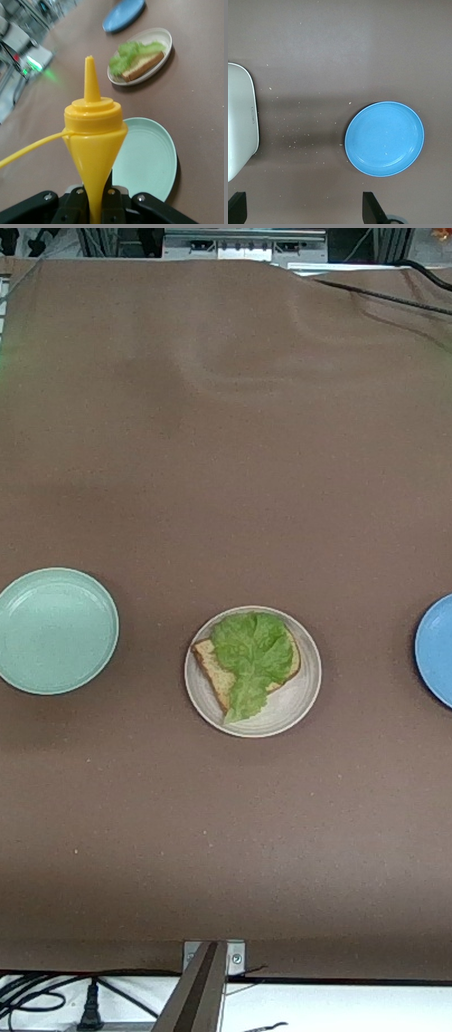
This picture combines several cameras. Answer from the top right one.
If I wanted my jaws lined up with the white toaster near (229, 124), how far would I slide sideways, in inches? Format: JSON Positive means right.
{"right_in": -5.5}
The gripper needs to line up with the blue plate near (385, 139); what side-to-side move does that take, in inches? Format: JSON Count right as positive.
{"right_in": 7.2}
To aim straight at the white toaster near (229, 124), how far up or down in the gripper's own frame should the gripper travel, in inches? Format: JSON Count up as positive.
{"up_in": 1.6}
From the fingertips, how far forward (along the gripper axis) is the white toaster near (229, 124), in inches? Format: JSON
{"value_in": 6.9}
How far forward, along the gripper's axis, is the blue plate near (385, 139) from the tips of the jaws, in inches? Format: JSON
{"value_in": 13.5}
